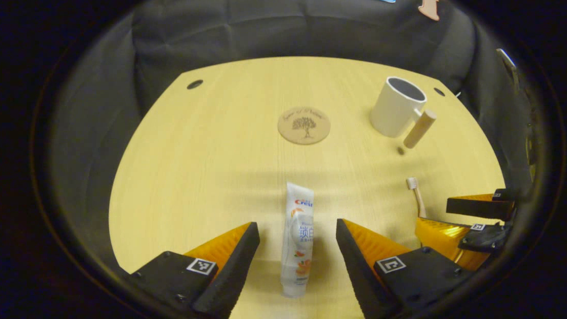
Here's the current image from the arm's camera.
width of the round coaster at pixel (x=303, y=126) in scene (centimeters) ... 9
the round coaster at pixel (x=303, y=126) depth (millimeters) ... 280
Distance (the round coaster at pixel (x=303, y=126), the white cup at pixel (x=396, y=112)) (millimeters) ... 166
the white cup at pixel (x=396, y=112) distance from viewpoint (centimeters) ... 23
